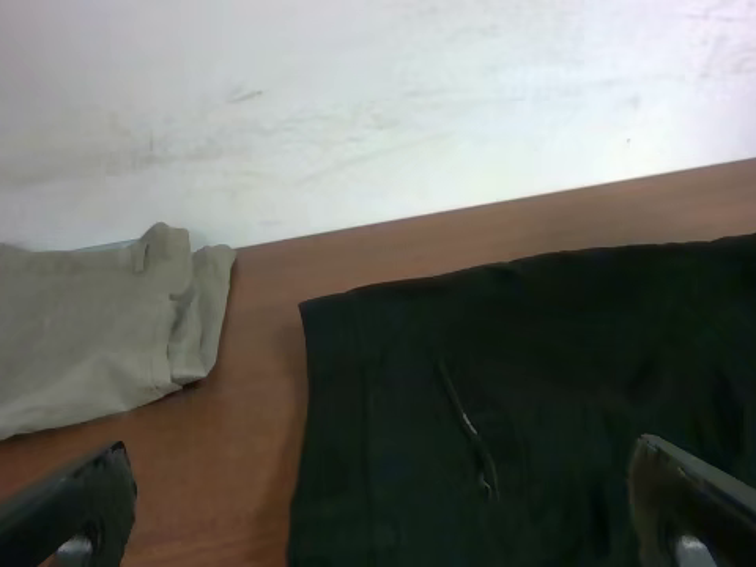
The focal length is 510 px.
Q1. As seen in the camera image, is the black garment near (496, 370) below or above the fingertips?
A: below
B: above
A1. B

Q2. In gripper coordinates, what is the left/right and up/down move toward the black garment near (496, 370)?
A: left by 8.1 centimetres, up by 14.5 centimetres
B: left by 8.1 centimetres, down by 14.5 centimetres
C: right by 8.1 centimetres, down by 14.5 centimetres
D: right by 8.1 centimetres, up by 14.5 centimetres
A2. C

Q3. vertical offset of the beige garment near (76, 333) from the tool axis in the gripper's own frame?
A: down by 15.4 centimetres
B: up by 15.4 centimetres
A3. A

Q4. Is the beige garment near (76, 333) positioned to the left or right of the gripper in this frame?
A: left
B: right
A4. A

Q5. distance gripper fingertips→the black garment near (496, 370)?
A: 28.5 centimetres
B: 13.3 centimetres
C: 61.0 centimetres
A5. A

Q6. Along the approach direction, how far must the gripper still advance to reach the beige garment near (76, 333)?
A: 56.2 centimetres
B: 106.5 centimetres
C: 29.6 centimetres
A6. C

